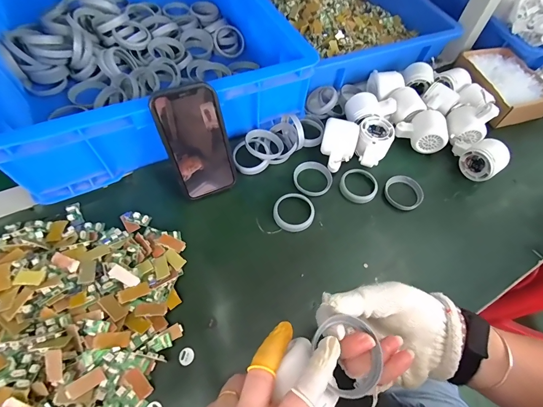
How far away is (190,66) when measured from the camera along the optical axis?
1.839 feet

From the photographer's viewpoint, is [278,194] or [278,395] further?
[278,194]

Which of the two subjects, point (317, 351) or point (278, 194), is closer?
point (317, 351)

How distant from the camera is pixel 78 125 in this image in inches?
14.56

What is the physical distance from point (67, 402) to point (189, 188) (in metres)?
0.26

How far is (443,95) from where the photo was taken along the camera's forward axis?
49.4 centimetres

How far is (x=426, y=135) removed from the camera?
1.555 feet

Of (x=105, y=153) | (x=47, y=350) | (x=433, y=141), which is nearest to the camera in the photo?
(x=47, y=350)

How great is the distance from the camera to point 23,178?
15.77 inches

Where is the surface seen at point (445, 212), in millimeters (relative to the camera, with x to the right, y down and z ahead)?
(271, 13, 443)

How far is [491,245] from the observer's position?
1.397ft

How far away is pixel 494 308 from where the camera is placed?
0.96 meters

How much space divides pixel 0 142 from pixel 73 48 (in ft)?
0.84

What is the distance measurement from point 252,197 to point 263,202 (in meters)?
0.02

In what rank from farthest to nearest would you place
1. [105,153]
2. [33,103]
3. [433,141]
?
[33,103], [433,141], [105,153]

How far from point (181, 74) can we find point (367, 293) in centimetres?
48.5

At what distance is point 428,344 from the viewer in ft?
0.85

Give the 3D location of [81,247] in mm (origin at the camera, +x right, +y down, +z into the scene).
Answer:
(-226, 53, 396)

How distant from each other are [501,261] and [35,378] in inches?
22.79

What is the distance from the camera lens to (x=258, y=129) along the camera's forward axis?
496mm

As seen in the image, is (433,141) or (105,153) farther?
(433,141)

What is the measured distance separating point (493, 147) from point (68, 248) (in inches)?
24.45

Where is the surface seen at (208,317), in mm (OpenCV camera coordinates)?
(-70, 132, 362)
